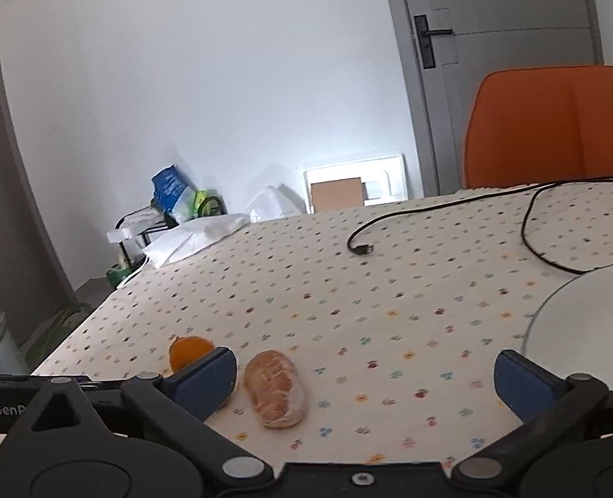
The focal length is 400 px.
* **the spot at pixel (440, 34) camera range:** 4.7 ft
* **sensor-to-spot at pixel (390, 339) distance:** 1.0 ft
* **distance from camera to the spot at pixel (288, 58):** 5.5 ft
* **direct distance the spot at pixel (158, 228)–the spot at pixel (390, 339):** 6.4 ft
* **distant one of the spot at pixel (575, 9), the spot at pixel (298, 359):** the spot at pixel (575, 9)
* **depth at the spot at pixel (158, 228):** 6.7 ft
* **measured depth of the spot at pixel (389, 87):** 5.3 ft
* **estimated 3D distance, the spot at pixel (575, 9) to the spot at pixel (288, 58):** 4.2 ft
